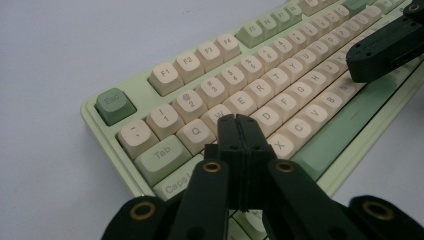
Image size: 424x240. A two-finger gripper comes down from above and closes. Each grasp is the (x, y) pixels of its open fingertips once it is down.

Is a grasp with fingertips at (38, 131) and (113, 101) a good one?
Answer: No

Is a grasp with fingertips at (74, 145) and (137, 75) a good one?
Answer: Yes

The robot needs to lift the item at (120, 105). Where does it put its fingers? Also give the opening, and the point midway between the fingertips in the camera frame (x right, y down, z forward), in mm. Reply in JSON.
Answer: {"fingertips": [[80, 119], [140, 88]], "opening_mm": 41, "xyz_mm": [-63, -11, 137]}

